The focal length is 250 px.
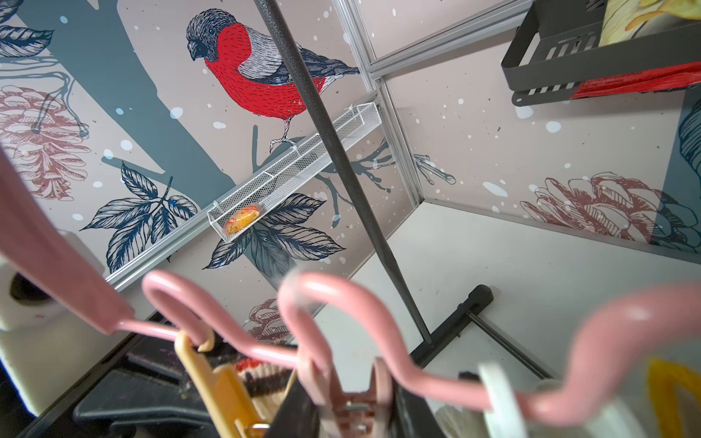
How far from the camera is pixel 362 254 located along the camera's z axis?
0.824 meters

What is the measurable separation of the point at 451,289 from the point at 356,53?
0.613m

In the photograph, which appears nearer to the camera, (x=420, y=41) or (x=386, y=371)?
(x=386, y=371)

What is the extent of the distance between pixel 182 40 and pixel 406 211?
74.3 cm

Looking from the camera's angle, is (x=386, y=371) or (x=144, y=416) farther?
(x=144, y=416)

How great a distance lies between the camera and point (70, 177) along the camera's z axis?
42.9 centimetres

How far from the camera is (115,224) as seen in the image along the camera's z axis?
0.475 metres

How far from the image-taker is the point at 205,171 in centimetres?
53.7

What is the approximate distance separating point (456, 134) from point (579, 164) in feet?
0.861

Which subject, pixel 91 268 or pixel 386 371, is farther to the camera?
pixel 91 268

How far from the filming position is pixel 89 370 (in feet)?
0.440

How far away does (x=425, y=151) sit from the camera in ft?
2.496

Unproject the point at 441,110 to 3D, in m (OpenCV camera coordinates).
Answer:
(0.233, -0.255, 0.637)

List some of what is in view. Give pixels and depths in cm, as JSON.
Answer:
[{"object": "pink peg", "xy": [340, 394], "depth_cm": 7.3}]

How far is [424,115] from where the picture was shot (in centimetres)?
68.4

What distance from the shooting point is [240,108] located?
55.2cm

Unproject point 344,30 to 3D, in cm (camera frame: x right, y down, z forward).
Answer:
(-1.9, -45.3, 64.0)

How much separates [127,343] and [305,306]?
0.504ft
